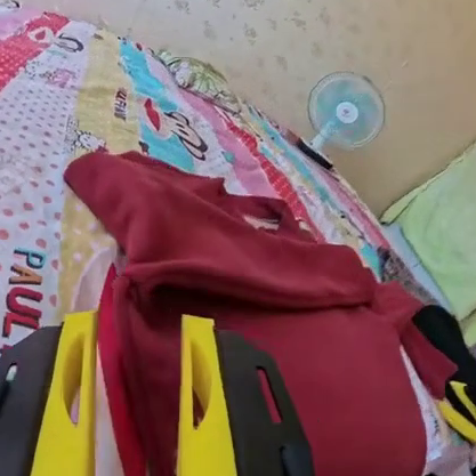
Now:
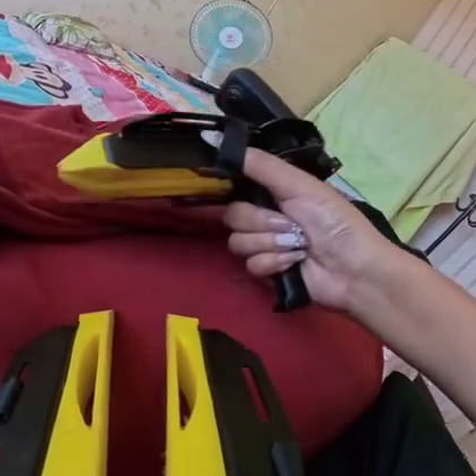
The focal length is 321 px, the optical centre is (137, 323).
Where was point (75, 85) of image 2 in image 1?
[210, 145]
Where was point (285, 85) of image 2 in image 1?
[388, 166]
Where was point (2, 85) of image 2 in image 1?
[155, 137]
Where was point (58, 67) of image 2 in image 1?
[195, 122]
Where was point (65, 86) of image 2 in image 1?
[202, 145]
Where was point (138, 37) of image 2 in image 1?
[259, 93]
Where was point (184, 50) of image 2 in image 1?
[299, 114]
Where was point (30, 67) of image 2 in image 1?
[172, 118]
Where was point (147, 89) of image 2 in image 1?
[266, 155]
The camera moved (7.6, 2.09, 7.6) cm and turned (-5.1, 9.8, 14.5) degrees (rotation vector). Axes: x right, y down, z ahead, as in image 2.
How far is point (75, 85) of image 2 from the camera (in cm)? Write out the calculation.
Same point in image 1: (210, 145)
Lens distortion: too large to triangulate
Depth ≈ 58.4 cm
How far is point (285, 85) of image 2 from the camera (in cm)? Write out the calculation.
Same point in image 1: (388, 166)
Lens distortion: too large to triangulate
Depth ≈ 179.4 cm
